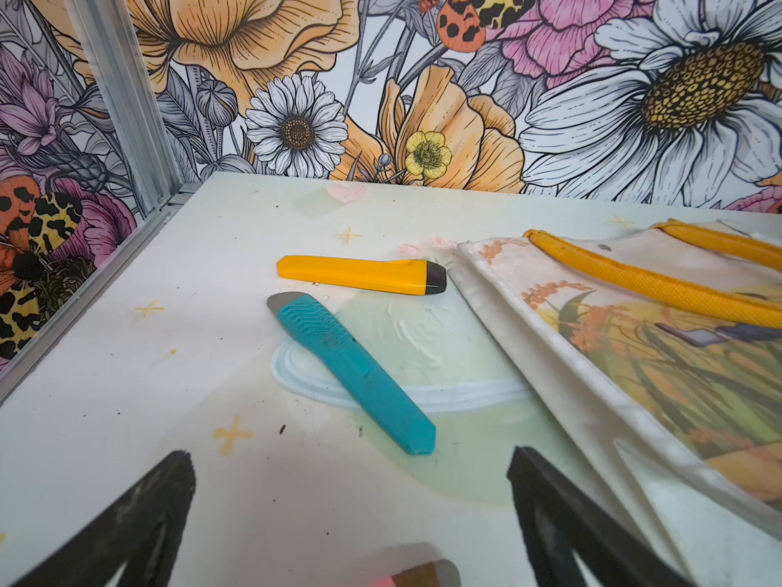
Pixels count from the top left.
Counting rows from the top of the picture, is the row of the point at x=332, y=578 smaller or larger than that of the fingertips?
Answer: Larger
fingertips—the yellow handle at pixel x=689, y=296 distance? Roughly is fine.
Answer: 258 mm
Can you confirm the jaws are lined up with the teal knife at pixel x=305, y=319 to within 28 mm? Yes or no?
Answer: No
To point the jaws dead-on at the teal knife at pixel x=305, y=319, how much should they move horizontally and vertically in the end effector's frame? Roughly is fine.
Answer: 36 mm left, then 37 mm down
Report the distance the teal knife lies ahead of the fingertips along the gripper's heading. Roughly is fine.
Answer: 134 mm
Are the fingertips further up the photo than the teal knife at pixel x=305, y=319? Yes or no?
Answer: No
